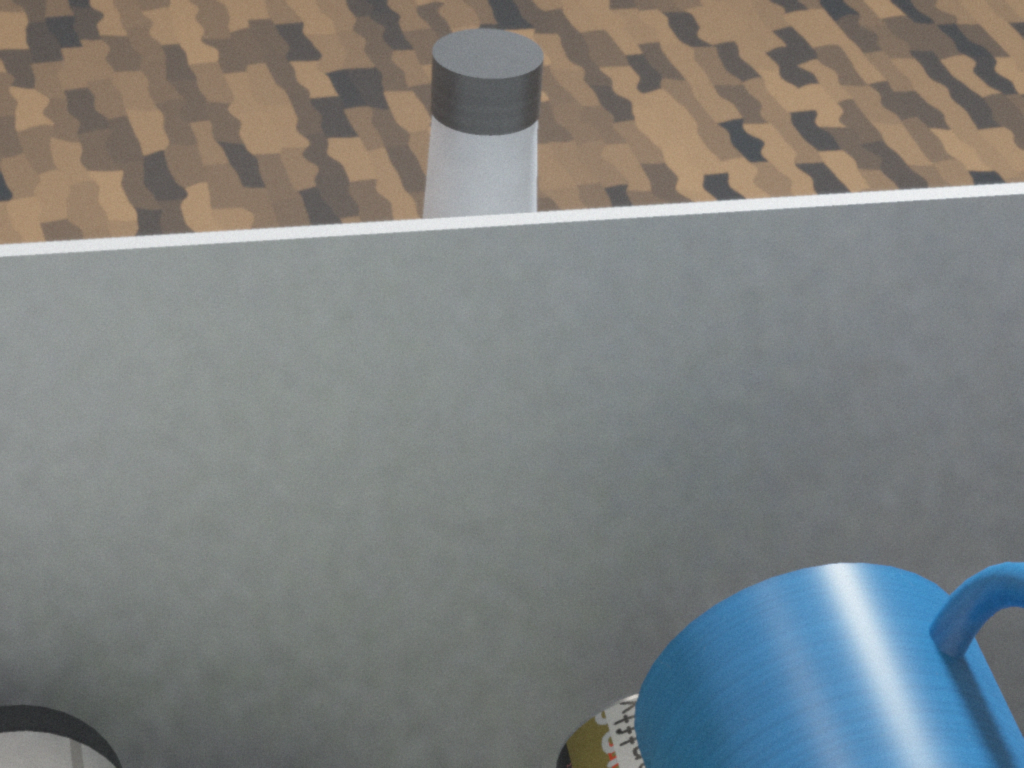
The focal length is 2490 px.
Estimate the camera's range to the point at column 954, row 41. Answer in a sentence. Its depth is about 263 centimetres.
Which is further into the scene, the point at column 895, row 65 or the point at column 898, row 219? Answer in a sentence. That would be the point at column 895, row 65.
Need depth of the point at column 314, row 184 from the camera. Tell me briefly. Around 231 centimetres.
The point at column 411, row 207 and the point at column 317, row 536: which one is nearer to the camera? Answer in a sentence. The point at column 317, row 536 is closer.
